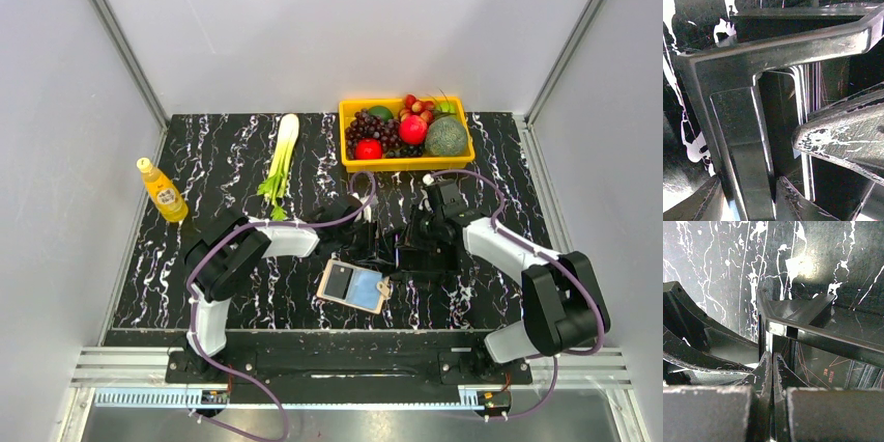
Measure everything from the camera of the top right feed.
From the jaws, how far left or right is the black plastic card stand seen at x=732, y=113?
Answer:
0.6 centimeters left
